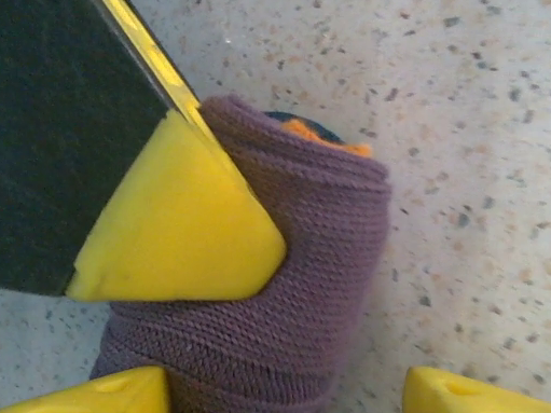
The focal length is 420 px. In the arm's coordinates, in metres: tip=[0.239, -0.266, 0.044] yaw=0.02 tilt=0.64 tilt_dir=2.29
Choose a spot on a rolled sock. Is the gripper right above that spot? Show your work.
Rolled sock: pixel (269, 332)
Going straight down, the gripper lands at: (284, 388)
Offset right in the picture: about 0.000 m
Offset up in the picture: about 0.014 m
Picture right, in the arm's axes = (cos(yaw), sin(yaw)) = (cos(0.02), sin(0.02)) = (1.000, 0.020)
Picture up, in the arm's axes = (-sin(yaw), cos(yaw)) = (-0.020, 1.000)
Move = offset right * picture right + offset up * picture up = 0.000 * (1.000, 0.020) + 0.014 * (-0.020, 1.000) = (0.000, 0.014) m
New position = tip + move = (0.239, -0.266) + (0.000, 0.014) = (0.239, -0.252) m
Length of the move = sqrt(0.000^2 + 0.014^2) = 0.014 m
Lined up (within 0.02 m)? 0.014 < 0.02, so yes
